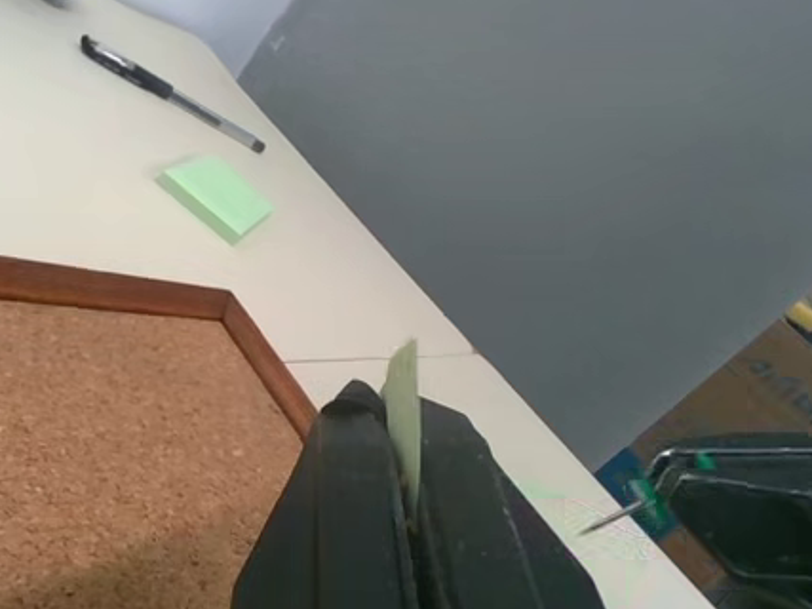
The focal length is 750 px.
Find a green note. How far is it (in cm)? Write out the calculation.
Pixel: (204, 183)
Opposite edges: (181, 163), (254, 227)
Size in pixels = sqrt((254 - 181)^2 + (227 - 163)^2) = 97 px
Real size ≈ 5.6 cm
Distance = focal length * real size / size in pixels = 750 * 5.6 / 97 = 43.3 cm
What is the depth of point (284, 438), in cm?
27.1
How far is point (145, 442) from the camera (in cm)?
21.7
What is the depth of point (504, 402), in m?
0.53
